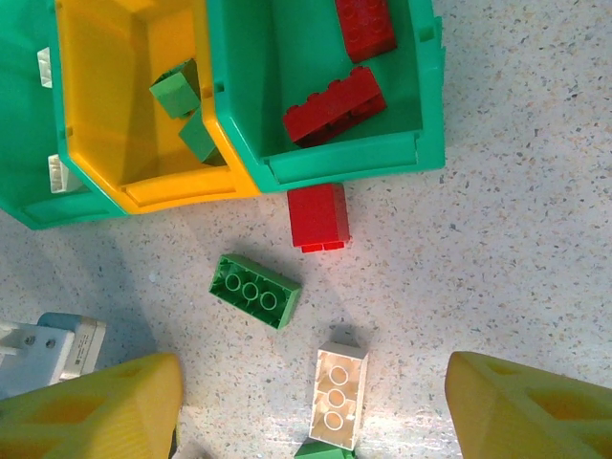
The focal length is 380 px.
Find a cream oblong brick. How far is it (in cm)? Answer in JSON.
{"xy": [338, 394], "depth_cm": 25.3}
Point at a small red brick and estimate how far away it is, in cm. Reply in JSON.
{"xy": [318, 218], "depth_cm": 24.4}
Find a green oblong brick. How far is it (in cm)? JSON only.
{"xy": [255, 291], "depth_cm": 28.4}
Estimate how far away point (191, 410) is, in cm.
32.2
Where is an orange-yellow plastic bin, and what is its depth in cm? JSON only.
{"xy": [182, 191], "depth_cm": 27.7}
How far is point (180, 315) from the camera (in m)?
0.324
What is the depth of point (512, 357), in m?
0.234
